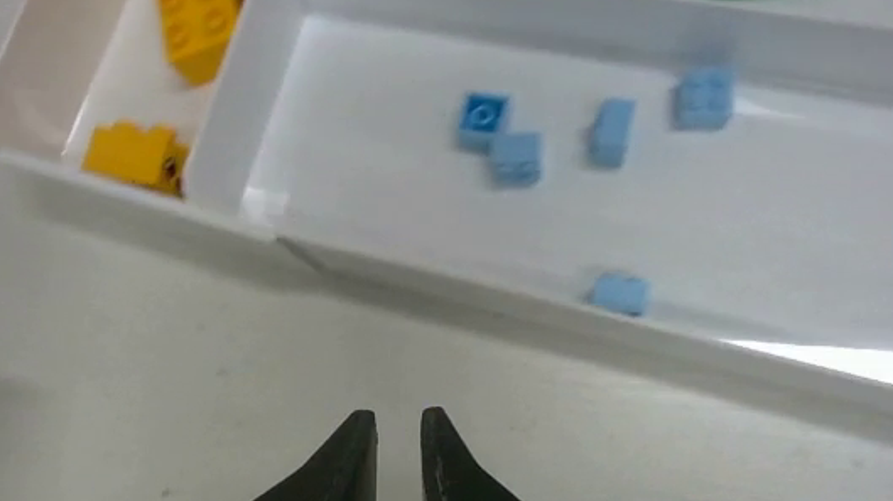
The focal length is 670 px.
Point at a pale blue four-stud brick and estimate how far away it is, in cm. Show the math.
Pixel: (483, 117)
Edges: (478, 151), (488, 92)
Size in the image = sqrt((488 - 478)^2 + (151 - 92)^2) = 60 px
Physical size ≈ 2.0 cm
Depth = focal length * physical size / size in the image = 670 * 2.0 / 60 = 22.3 cm
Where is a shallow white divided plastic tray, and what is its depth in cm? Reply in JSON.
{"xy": [792, 235], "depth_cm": 21.2}
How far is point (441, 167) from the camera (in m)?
0.241
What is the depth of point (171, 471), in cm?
24.7
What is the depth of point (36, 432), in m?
0.262
